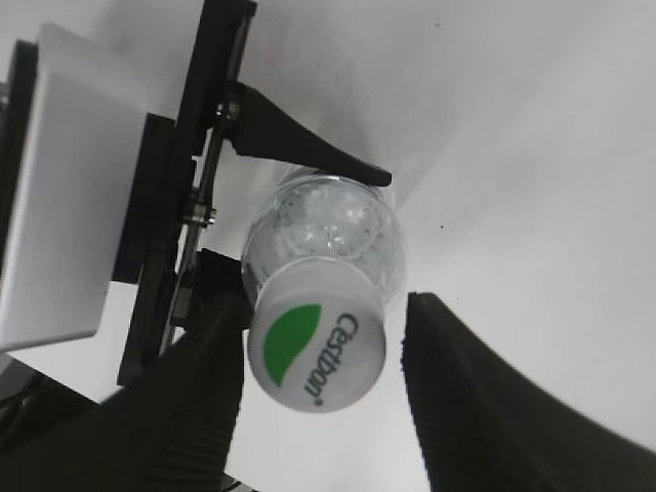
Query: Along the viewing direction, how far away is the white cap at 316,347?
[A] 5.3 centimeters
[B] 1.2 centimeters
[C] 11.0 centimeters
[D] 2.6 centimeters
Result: [C] 11.0 centimeters
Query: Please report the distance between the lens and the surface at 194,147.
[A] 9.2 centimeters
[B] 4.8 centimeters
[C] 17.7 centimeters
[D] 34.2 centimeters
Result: [C] 17.7 centimeters
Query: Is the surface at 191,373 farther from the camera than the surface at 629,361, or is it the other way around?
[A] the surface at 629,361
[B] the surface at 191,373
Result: [A] the surface at 629,361
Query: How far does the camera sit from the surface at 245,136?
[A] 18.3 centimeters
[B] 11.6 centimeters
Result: [A] 18.3 centimeters
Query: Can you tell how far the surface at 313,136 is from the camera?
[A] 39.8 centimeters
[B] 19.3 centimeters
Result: [B] 19.3 centimeters
